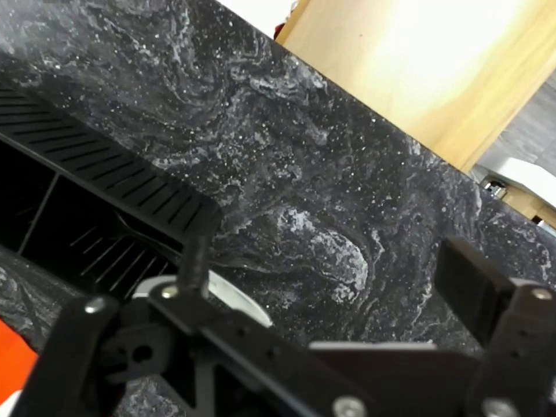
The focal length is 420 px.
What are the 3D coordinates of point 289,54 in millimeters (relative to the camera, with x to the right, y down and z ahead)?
(8, -112, 311)

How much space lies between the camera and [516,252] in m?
0.35

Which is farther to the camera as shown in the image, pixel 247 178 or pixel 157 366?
pixel 247 178

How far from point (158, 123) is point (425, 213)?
0.22 metres

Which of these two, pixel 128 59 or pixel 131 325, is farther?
pixel 128 59

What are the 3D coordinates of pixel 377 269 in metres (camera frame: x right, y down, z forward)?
(0.080, 0.049, 0.354)

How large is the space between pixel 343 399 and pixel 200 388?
0.129 ft

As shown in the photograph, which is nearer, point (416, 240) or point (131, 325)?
point (131, 325)

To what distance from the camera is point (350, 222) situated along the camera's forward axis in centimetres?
34.4

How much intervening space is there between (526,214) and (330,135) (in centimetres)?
20.9

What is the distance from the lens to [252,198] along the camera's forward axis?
341 millimetres

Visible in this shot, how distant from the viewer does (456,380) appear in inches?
3.53

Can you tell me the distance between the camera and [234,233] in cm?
34.9

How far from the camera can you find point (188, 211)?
0.28 m

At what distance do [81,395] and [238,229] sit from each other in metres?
0.27

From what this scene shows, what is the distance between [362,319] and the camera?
14.42 inches

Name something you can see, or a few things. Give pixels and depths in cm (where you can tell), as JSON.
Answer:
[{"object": "dark counter", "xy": [311, 191], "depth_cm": 33.8}, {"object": "fork", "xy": [242, 302]}, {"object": "drawer", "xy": [364, 69], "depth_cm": 45.5}]

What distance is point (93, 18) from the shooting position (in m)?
0.31
